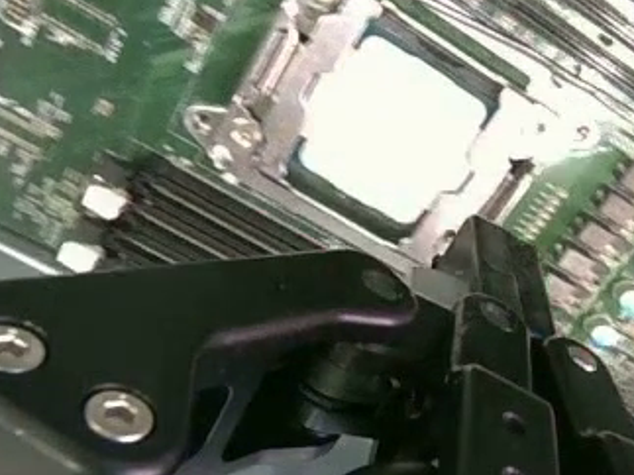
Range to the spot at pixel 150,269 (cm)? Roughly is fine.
That's 9 cm.
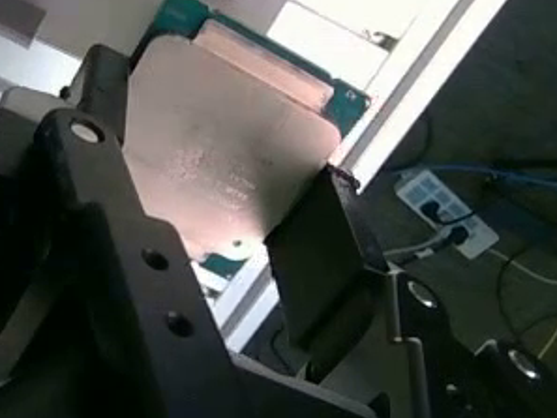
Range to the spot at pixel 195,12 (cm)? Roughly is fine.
That's 13 cm.
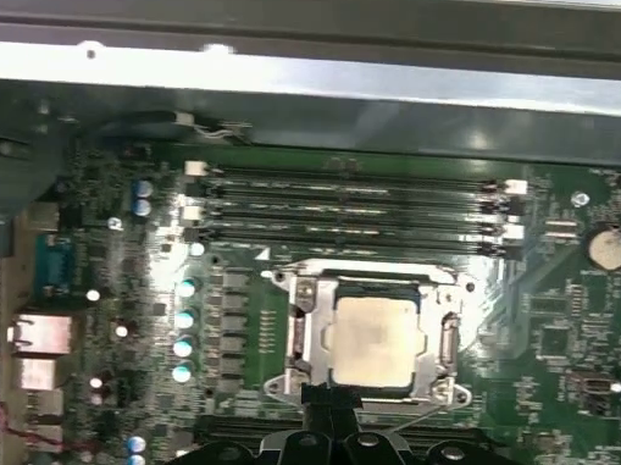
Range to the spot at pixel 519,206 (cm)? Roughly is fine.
That's 23 cm.
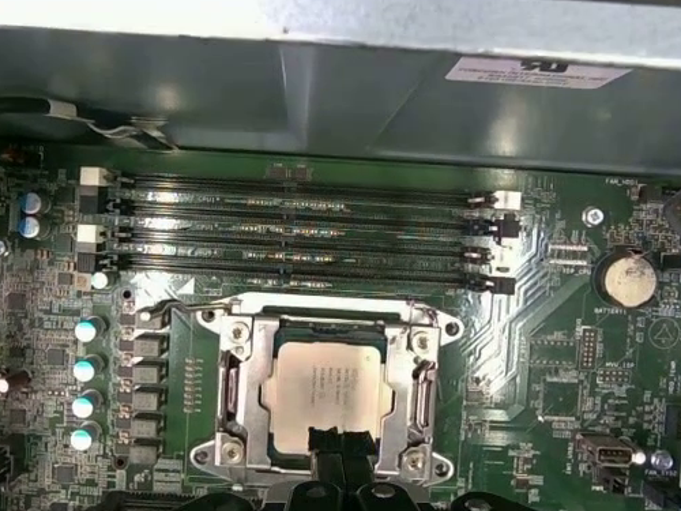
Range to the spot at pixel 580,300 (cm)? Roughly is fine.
That's 22 cm.
